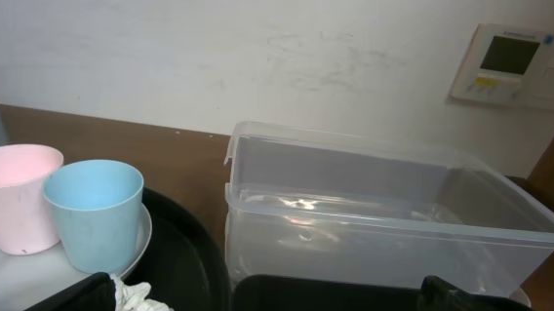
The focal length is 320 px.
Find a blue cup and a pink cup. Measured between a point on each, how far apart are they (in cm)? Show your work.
Blue cup: at (95, 188), depth ≈ 29.8 cm
Pink cup: at (1, 174), depth ≈ 29.2 cm
Gap in the image plane ≈ 8.6 cm
Depth gap = 29.8 - 29.2 = 0.6 cm
Distance = √(gap in the image plane² + depth gap²) = √(8.6² + 0.6²) = 8.6 cm
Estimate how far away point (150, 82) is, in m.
0.578
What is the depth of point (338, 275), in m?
0.295
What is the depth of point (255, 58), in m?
0.557
